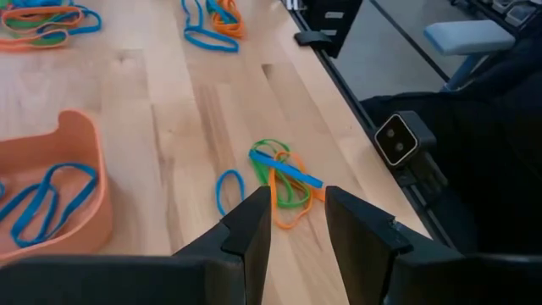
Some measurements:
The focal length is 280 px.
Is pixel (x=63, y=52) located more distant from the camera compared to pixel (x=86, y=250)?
Yes

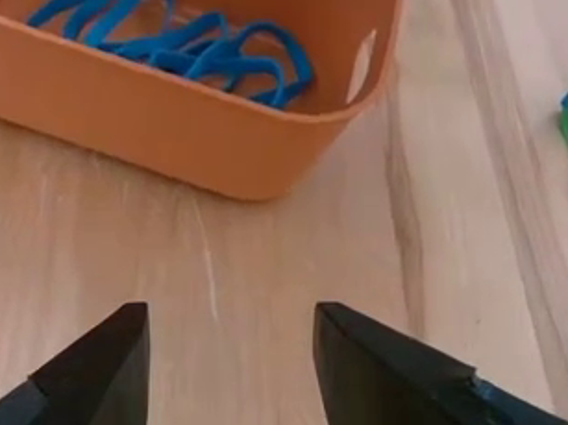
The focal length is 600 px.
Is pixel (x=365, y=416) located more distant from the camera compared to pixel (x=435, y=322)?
No

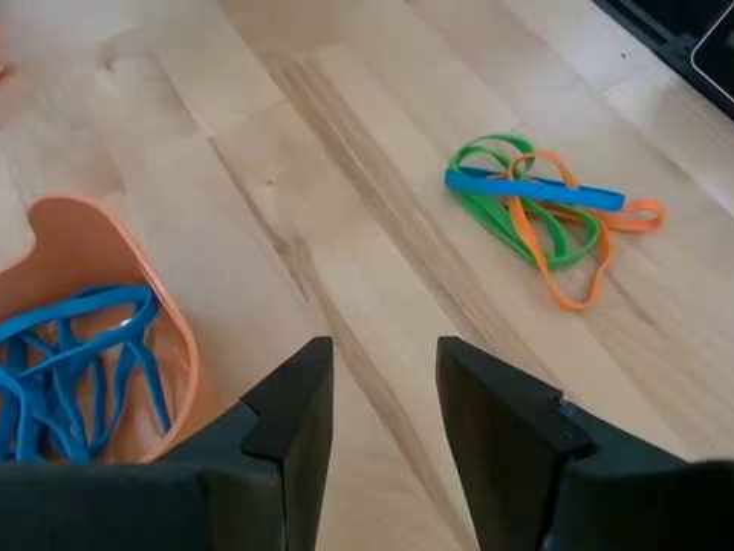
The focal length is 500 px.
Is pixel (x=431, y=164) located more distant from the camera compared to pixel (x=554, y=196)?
Yes

